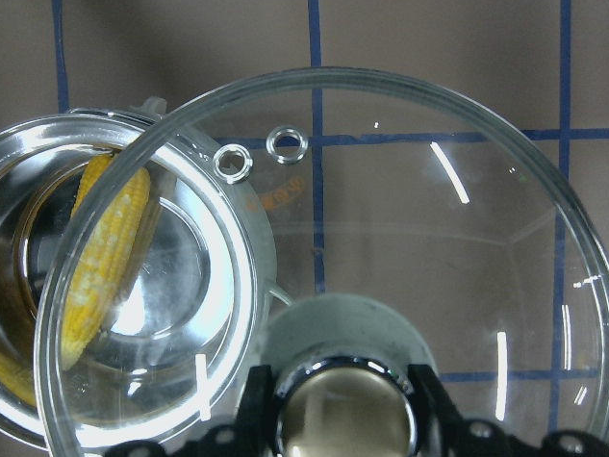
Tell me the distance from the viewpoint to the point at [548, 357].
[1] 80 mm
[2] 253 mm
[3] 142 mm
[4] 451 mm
4
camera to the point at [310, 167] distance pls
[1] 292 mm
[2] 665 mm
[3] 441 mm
3
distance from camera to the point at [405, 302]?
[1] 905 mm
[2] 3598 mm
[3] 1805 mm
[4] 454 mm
4
